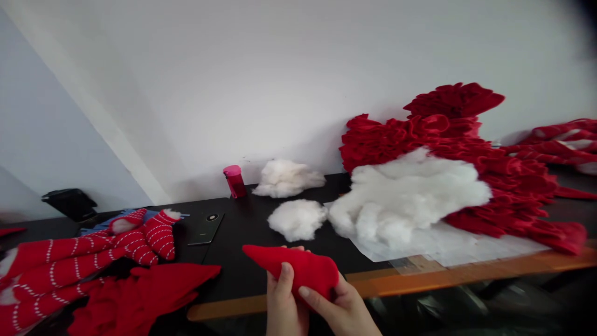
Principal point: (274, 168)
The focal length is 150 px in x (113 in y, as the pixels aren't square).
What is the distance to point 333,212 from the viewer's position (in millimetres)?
437

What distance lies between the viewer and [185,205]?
71.9 centimetres

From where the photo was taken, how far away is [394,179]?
41.7 cm

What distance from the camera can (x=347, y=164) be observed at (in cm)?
67.8

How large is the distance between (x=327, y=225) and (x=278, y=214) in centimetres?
15.0

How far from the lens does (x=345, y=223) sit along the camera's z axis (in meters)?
0.40

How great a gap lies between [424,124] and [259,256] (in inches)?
25.04

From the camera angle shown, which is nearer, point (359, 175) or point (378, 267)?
point (378, 267)

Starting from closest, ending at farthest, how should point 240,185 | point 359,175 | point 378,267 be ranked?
point 378,267 < point 359,175 < point 240,185

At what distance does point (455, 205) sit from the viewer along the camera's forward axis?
341 mm

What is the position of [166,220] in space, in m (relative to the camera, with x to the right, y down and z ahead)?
(-0.365, 0.232, 0.496)

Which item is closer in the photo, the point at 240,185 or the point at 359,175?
the point at 359,175

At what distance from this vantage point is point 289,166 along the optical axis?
1.976ft

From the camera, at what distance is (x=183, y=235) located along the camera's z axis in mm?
490

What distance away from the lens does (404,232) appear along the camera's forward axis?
0.36 m

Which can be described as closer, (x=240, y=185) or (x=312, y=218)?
(x=312, y=218)

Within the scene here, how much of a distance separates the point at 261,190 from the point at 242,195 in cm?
13.0

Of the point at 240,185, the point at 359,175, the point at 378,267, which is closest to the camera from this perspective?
the point at 378,267

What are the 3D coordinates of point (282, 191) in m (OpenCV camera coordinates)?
(0.033, 0.121, 0.601)

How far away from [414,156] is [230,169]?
618 millimetres

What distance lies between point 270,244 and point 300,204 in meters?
0.17

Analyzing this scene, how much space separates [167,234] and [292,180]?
1.578 ft

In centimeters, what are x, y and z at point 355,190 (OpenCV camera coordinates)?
(25.8, 9.1, 47.0)
